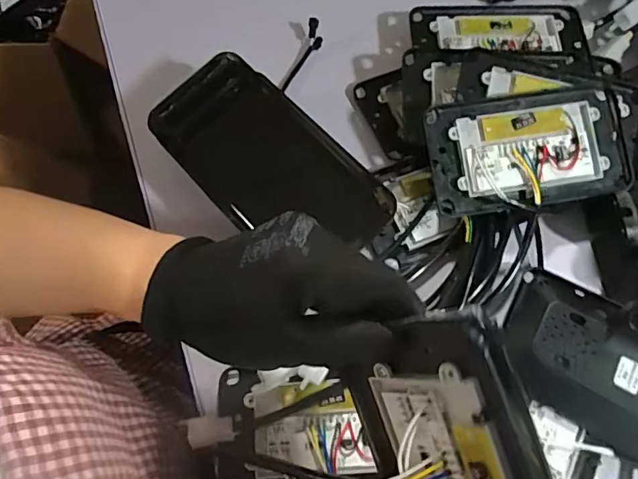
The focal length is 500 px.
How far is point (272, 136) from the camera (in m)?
0.366
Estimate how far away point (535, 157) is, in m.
0.386
